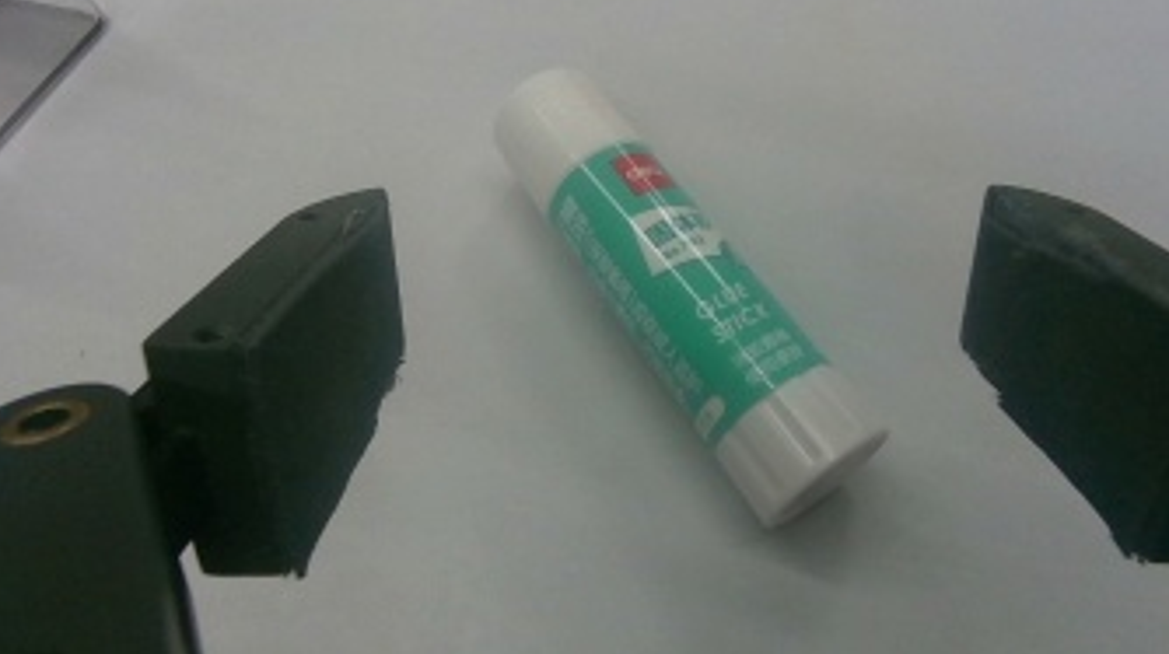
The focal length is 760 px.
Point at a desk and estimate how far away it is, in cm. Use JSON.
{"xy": [974, 12], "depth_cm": 19.1}
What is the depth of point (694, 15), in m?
0.200
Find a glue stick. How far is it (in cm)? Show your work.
Location: (684, 292)
Edge pixels: (625, 324), (730, 248)
Size in pixels = √((730 - 625)² + (324 - 248)²) = 130 px
Real size ≈ 2.3 cm
Depth = focal length · real size / size in pixels = 760 · 2.3 / 130 = 13.4 cm
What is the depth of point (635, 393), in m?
0.147
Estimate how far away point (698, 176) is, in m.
0.173
